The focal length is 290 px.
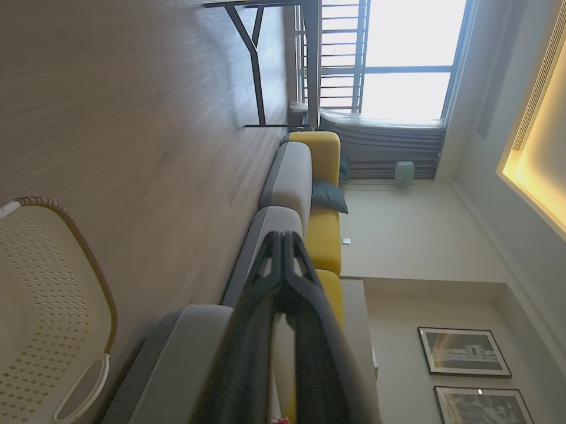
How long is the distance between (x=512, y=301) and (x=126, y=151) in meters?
2.89

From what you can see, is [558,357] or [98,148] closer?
[98,148]

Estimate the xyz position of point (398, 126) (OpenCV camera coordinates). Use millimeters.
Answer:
(1391, -1044, 3410)

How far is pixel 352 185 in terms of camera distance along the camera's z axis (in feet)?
12.27

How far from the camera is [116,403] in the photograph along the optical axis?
0.63 m

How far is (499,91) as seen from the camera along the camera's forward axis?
9.011ft

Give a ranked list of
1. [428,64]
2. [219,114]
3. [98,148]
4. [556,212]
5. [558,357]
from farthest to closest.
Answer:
[428,64], [556,212], [558,357], [219,114], [98,148]

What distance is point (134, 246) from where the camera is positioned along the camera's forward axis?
779 millimetres

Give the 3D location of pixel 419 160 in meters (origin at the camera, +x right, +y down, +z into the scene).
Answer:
(1.735, -0.661, 3.595)

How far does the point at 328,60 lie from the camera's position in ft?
10.92

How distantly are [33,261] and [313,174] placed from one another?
273.3cm

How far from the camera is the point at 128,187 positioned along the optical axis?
74.8 cm

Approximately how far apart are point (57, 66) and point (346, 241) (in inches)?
103.82

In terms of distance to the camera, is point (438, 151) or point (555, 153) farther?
point (438, 151)

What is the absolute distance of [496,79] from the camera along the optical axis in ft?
9.20

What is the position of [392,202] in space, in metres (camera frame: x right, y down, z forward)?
(1.291, -0.111, 3.375)

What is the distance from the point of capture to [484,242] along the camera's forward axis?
275.4cm

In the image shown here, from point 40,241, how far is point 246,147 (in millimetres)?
1443

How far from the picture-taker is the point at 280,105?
2.92 metres

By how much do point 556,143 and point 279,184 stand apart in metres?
2.21

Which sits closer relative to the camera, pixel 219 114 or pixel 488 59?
pixel 219 114

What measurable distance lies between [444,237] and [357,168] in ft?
4.66

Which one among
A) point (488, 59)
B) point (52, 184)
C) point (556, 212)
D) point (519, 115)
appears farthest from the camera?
point (488, 59)
